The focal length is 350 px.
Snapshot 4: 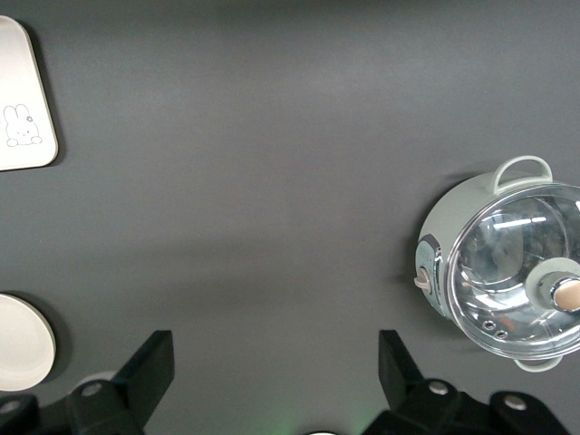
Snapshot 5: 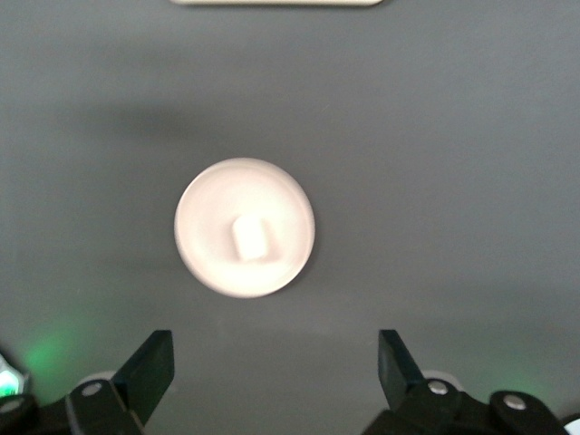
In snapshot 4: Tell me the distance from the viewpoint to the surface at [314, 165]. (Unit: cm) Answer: Seen from the camera, the surface at [314, 165] lies at a depth of 55.9 cm.
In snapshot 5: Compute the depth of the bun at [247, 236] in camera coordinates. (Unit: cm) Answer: From where the picture was taken, the bun at [247, 236] is about 47.8 cm away.
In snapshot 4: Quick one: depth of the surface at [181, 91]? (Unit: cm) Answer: The camera depth at the surface at [181, 91] is 54.0 cm.
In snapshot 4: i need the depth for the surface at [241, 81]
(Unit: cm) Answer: Relative to the camera, the surface at [241, 81] sits at a depth of 53.3 cm.
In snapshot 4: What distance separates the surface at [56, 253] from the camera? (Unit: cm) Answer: The surface at [56, 253] has a depth from the camera of 61.3 cm.
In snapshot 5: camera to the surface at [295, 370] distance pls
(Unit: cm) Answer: In camera coordinates, the surface at [295, 370] has a depth of 56.4 cm.
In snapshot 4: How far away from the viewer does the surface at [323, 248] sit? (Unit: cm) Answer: Relative to the camera, the surface at [323, 248] sits at a depth of 59.1 cm.
